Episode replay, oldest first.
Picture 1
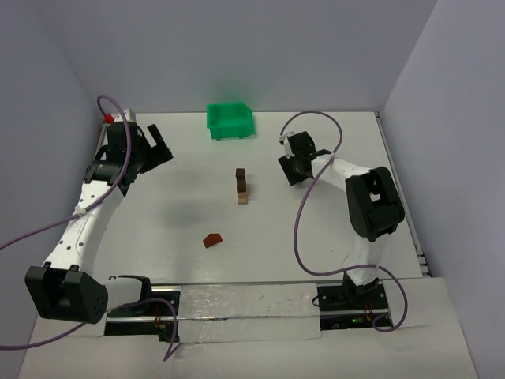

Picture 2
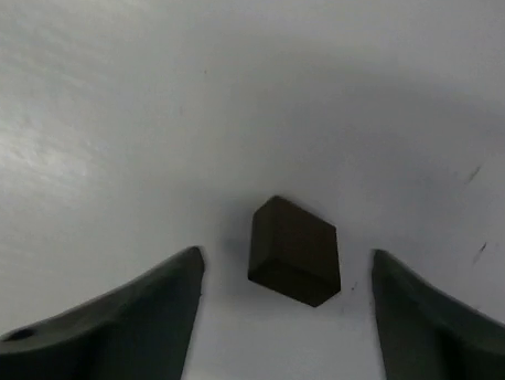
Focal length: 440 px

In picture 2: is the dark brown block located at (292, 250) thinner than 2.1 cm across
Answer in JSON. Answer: {"value": false}
